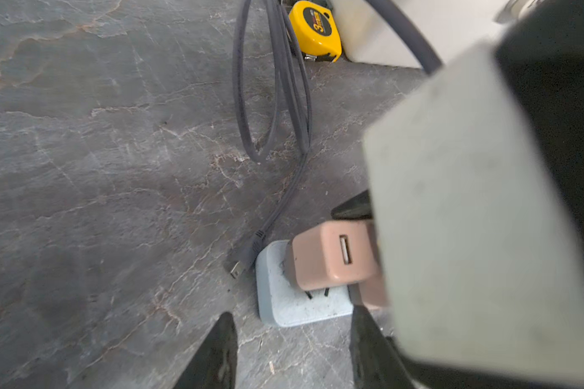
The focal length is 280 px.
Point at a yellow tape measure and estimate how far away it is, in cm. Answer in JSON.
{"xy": [313, 24], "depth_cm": 27.6}
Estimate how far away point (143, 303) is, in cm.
15.1
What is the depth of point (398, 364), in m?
0.070
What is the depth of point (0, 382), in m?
0.119
